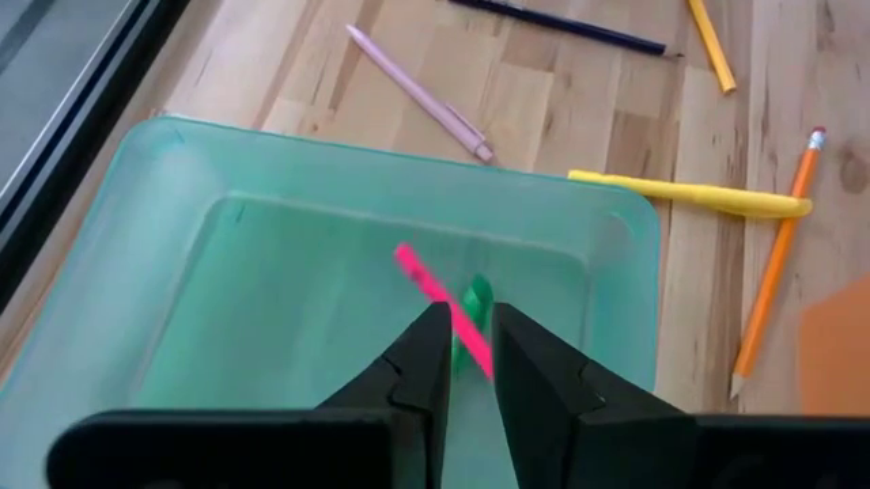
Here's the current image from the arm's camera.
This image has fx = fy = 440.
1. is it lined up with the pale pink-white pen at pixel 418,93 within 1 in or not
no
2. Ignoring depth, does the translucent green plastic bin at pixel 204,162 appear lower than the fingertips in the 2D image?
No.
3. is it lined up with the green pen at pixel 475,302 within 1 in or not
no
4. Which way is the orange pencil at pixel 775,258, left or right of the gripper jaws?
Pretty sure it's right.
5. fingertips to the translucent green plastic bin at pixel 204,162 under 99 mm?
no
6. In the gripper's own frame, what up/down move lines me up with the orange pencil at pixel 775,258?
Go 3.7 cm down.
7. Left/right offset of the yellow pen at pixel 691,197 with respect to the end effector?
Maybe 13.9 cm right.
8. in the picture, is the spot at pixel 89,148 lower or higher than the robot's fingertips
The spot at pixel 89,148 is higher in the picture.
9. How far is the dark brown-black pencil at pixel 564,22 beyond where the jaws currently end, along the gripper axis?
Still 25.5 cm.
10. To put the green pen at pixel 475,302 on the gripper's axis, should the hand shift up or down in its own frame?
The gripper should go down.
